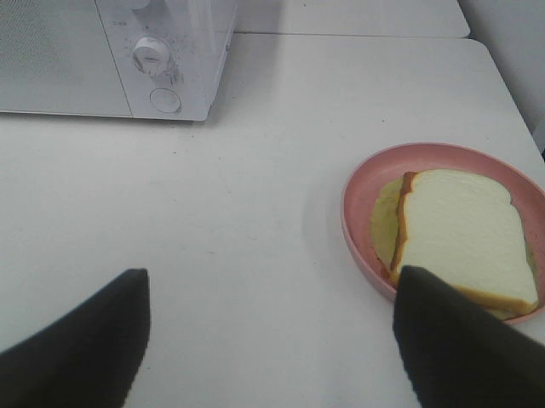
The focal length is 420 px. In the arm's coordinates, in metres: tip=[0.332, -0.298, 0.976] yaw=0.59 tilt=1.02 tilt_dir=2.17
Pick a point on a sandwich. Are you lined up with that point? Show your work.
Sandwich: pixel (460, 242)
Going straight down, the gripper lands: below the image
Offset right in the image ≈ 0.162 m
Offset up in the image ≈ 0.134 m
Image right, in the arm's axes = (cos(yaw), sin(yaw)) = (cos(0.59), sin(0.59)) = (0.831, 0.556)
Image up, in the arm's axes = (-sin(yaw), cos(yaw)) = (-0.556, 0.831)
Move = offset right × image right + offset up × image up = 0.162 × (0.831, 0.556) + 0.134 × (-0.556, 0.831) = (0.060, 0.201) m
New position = tip + move = (0.332, -0.298) + (0.060, 0.201) = (0.392, -0.097) m
Length of the move = √(0.060² + 0.201²) = 0.210 m
Lined up (within 0.02 m)? 0.210 ≥ 0.02, so no
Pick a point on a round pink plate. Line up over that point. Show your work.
Round pink plate: pixel (357, 198)
Going straight down, the gripper lands: below the image
Offset right in the image ≈ 0.091 m
Offset up in the image ≈ 0.208 m
Image right, in the arm's axes = (cos(yaw), sin(yaw)) = (cos(0.59), sin(0.59)) = (0.831, 0.556)
Image up, in the arm's axes = (-sin(yaw), cos(yaw)) = (-0.556, 0.831)
Move = offset right × image right + offset up × image up = 0.091 × (0.831, 0.556) + 0.208 × (-0.556, 0.831) = (-0.040, 0.223) m
New position = tip + move = (0.332, -0.298) + (-0.040, 0.223) = (0.292, -0.075) m
Length of the move = √((-0.040)² + 0.223²) = 0.227 m
Lined up before the move (within 0.02 m)? 0.227 ≥ 0.02, so no
